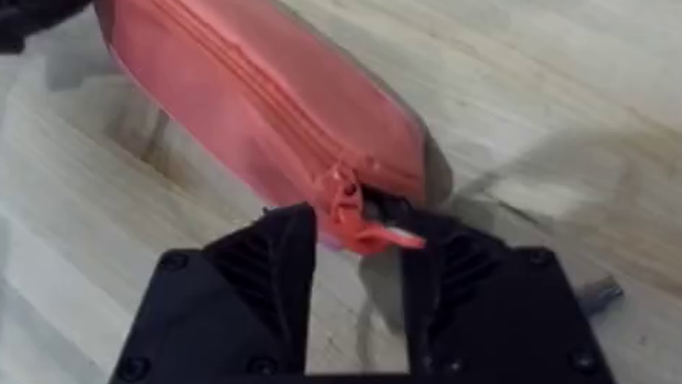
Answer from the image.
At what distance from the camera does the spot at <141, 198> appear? Around 0.342 meters.
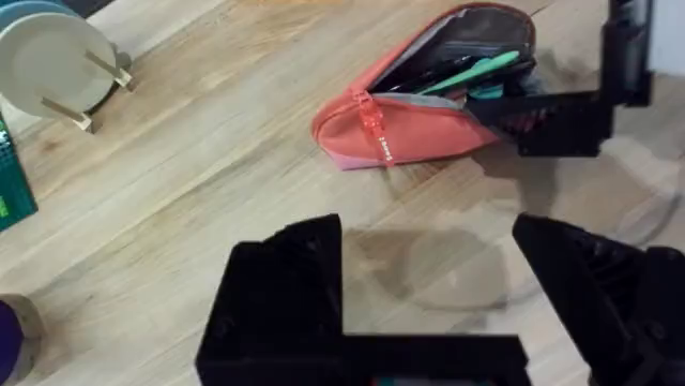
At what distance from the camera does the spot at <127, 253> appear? Around 0.438 meters.
